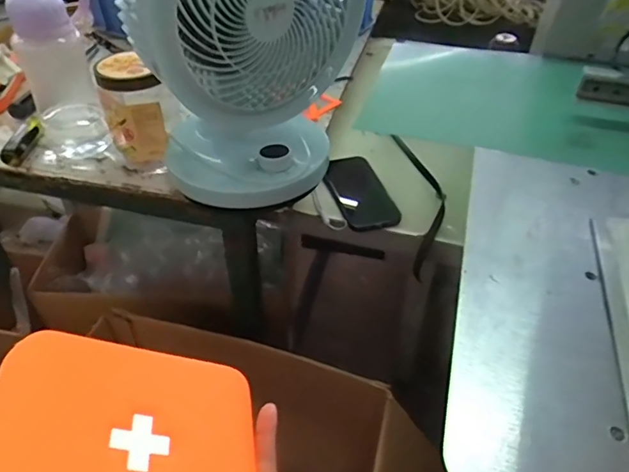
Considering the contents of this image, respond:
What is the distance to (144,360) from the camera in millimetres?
372

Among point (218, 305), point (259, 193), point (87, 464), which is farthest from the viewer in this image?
point (218, 305)

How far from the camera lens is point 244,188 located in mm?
529

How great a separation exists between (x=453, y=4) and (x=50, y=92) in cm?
84.8

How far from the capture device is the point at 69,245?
1.00m

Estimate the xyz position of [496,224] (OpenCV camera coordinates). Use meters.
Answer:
(0.176, -0.011, 0.478)

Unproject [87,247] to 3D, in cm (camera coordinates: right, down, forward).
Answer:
(-46.6, 2.4, 101.8)

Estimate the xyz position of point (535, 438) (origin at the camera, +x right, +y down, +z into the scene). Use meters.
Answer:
(0.143, 0.131, 0.321)

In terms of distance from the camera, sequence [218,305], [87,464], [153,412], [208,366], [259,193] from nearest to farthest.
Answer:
[87,464]
[153,412]
[208,366]
[259,193]
[218,305]

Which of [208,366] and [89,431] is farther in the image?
[208,366]

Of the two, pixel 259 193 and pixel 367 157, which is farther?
pixel 367 157

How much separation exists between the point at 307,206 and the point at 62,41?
0.34m

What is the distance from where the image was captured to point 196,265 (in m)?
0.89

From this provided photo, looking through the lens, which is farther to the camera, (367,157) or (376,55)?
(376,55)

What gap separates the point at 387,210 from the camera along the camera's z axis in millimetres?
649

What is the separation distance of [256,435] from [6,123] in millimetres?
577

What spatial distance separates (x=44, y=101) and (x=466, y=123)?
625mm

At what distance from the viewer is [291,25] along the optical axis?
1.547 ft

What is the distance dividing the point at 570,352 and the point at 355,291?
1.07 meters

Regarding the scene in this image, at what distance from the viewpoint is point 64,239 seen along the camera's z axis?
99.0 centimetres

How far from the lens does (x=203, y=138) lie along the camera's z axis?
59.3cm

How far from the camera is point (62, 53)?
0.56 metres

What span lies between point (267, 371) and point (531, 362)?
0.42 m
